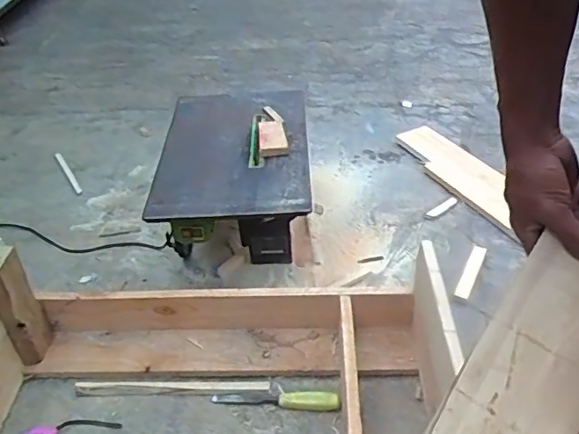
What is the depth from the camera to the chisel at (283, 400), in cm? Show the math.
Edges: (213, 395), (340, 404)
Actual size across the view: about 23.1 cm
Size in the image = sqrt((340 - 213)^2 + (404 - 395)^2) = 127 px
Focal length: about 520 px
Depth = focal length * actual size / size in the image = 520 * 23.1 / 127 = 94.6 cm
